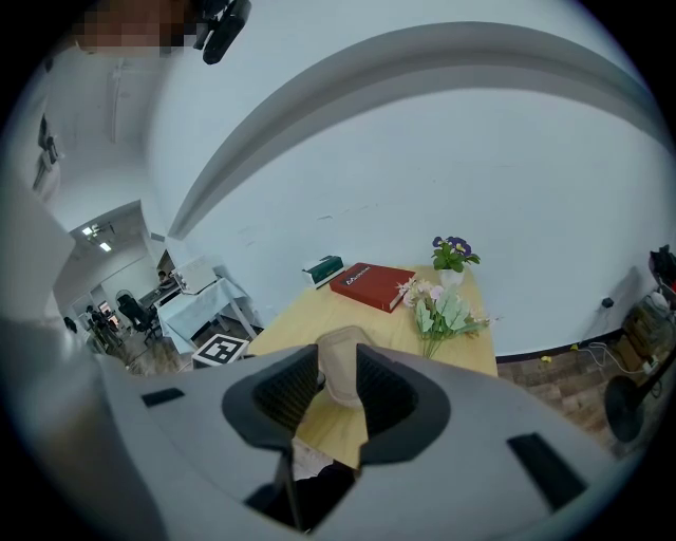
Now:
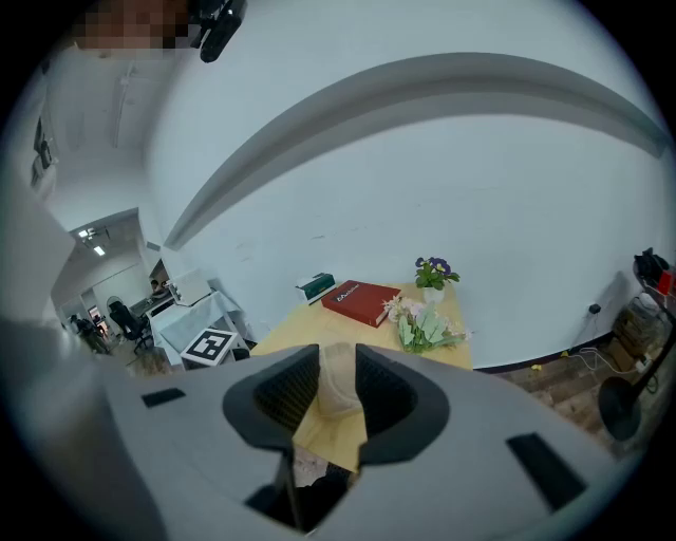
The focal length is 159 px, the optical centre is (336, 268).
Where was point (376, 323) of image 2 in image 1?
[390, 308]
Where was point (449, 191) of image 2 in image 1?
[467, 167]
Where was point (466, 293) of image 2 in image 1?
[483, 278]
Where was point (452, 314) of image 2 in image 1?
[473, 299]
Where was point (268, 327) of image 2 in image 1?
[275, 312]
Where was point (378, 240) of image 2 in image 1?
[390, 219]
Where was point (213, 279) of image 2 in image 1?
[219, 266]
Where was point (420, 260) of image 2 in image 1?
[438, 239]
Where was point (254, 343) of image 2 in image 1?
[261, 329]
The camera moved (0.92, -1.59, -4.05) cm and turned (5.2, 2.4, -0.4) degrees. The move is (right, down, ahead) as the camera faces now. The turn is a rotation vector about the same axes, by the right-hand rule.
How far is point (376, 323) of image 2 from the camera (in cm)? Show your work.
Match in image 1: (390, 308)
Lens distortion: small
Corrected for the turn = (390, 308) rotated by (-5.2, -2.4, 0.4) degrees = (384, 323)
Disparity in x = 384 - 376 = 8 px, too small to triangulate
Estimated depth ~ 43.0 cm
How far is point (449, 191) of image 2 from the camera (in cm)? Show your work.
Match in image 1: (467, 167)
Lens distortion: too large to triangulate
Estimated depth ~ 45.6 cm
